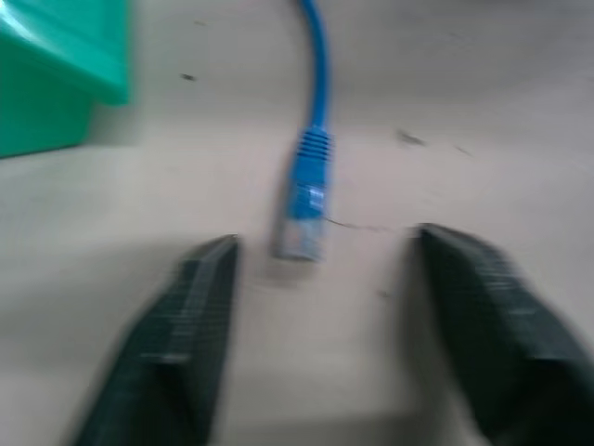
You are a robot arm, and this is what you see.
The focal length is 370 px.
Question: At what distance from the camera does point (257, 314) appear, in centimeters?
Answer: 9.7 cm

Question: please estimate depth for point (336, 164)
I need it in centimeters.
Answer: 10.9 cm

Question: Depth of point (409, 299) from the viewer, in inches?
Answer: 3.8 in

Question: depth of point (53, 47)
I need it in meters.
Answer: 0.077 m

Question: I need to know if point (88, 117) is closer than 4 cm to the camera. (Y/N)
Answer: N

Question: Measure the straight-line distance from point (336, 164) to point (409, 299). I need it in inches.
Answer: 1.7 in

